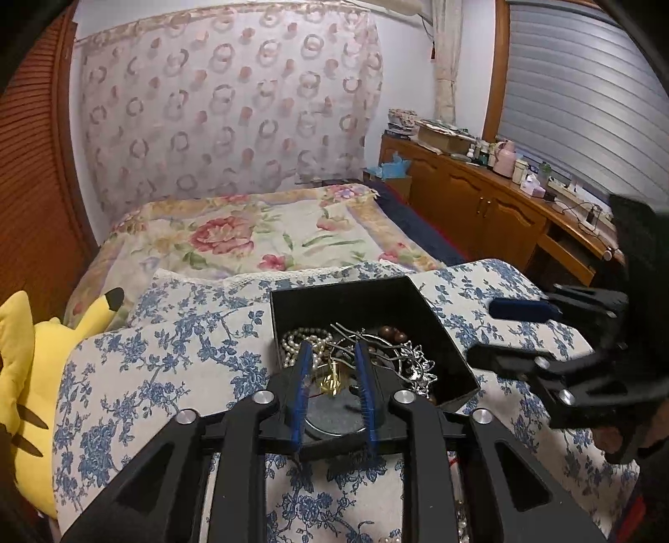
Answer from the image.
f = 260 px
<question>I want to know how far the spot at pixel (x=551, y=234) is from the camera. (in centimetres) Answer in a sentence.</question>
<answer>The spot at pixel (x=551, y=234) lies at roughly 93.2 cm from the camera.</answer>
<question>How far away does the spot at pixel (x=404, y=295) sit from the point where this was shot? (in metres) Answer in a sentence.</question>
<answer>From where the picture was taken, the spot at pixel (x=404, y=295) is about 0.237 m away.</answer>
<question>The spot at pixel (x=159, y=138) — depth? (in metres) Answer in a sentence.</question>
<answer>The spot at pixel (x=159, y=138) appears at a camera distance of 1.263 m.</answer>
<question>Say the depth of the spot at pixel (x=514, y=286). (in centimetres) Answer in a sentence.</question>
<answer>In camera coordinates, the spot at pixel (x=514, y=286) has a depth of 34.0 cm.</answer>
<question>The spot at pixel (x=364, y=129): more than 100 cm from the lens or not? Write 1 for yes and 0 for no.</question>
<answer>1</answer>
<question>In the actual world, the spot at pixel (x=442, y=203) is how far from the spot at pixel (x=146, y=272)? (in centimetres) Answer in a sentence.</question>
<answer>As the crow flies, the spot at pixel (x=442, y=203) to the spot at pixel (x=146, y=272) is 166.9 cm.</answer>
